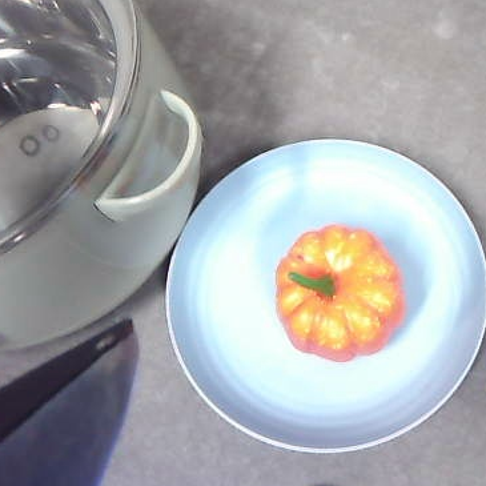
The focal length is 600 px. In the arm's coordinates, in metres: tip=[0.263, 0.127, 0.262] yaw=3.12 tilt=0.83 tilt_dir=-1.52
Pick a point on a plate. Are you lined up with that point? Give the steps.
Plate: at (293, 400)
Spot straight below the gripper: (338, 445)
Offset right in the picture: about -0.028 m
Offset up in the picture: about 0.027 m
Picture right, in the arm's axes = (cos(yaw), sin(yaw)) = (cos(3.12), sin(3.12)) = (-1.000, 0.022)
Picture up, in the arm's axes = (-sin(yaw), cos(yaw)) = (-0.022, -1.000)
Move = offset right * picture right + offset up * picture up = -0.028 * (-1.000, 0.022) + 0.027 * (-0.022, -1.000) = (0.027, -0.028) m
New position = tip + move = (0.263, 0.127) + (0.027, -0.028) = (0.290, 0.099) m
Distance to move = sqrt(0.027^2 + (-0.028)^2) = 0.039 m
Lined up (within 0.02 m)? 0.039 >= 0.02, so no
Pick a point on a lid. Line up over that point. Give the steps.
Lid: at (8, 57)
Spot straight below the gripper: (338, 445)
Offset right in the picture: about -0.226 m
Offset up in the picture: about 0.248 m
Picture right, in the arm's axes = (cos(yaw), sin(yaw)) = (cos(3.12), sin(3.12)) = (-1.000, 0.022)
Picture up, in the arm's axes = (-sin(yaw), cos(yaw)) = (-0.022, -1.000)
Move = offset right * picture right + offset up * picture up = -0.226 * (-1.000, 0.022) + 0.248 * (-0.022, -1.000) = (0.221, -0.253) m
New position = tip + move = (0.263, 0.127) + (0.221, -0.253) = (0.484, -0.126) m
Distance to move = sqrt(0.221^2 + (-0.253)^2) = 0.336 m
Already lined up (within 0.02 m)? 0.336 >= 0.02, so no
